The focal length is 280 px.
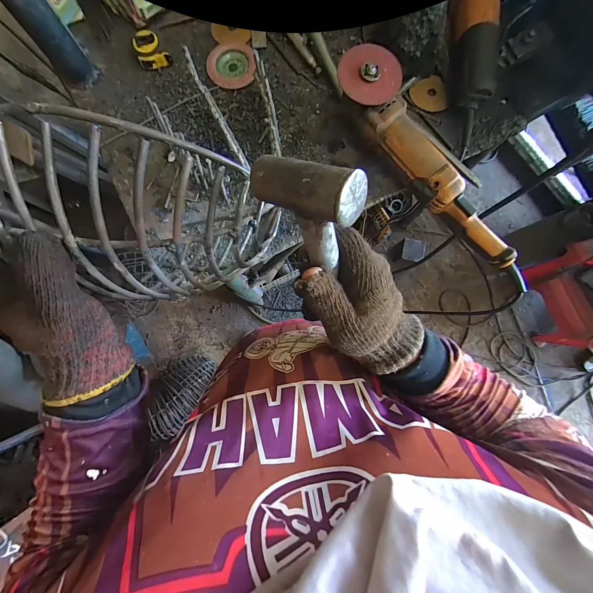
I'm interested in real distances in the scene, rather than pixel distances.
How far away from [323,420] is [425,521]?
0.437ft

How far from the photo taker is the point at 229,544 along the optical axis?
6.14 inches

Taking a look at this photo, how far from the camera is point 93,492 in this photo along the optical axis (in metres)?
0.249

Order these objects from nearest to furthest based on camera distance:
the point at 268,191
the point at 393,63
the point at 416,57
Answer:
the point at 268,191, the point at 393,63, the point at 416,57

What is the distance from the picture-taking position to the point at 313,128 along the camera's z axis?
488mm

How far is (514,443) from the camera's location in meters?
0.249

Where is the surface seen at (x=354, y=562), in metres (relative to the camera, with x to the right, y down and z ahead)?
(0.025, 0.114, 0.120)

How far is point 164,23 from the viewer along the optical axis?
1.643 feet

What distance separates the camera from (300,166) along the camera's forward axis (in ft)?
0.520

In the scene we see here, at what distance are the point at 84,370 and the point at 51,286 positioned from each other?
7.9 cm

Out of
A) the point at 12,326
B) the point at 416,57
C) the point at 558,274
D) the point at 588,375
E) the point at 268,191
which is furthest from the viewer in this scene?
the point at 588,375

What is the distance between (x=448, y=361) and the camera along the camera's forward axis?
272 millimetres

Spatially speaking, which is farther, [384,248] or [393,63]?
[384,248]

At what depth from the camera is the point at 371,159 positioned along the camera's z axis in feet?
1.537

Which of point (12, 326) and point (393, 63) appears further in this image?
point (393, 63)

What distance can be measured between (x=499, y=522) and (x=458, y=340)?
53.25 inches

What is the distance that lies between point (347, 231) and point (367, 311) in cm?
6.6

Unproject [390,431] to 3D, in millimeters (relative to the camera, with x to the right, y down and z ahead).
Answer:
(74, 107, 223)

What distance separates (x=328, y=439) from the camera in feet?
0.767

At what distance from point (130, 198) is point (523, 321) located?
1.607 meters

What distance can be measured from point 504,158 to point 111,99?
1.627 metres

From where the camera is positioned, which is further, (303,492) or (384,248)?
(384,248)

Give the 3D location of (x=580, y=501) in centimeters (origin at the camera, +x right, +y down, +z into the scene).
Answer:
(17.5, 12.6, 17.3)
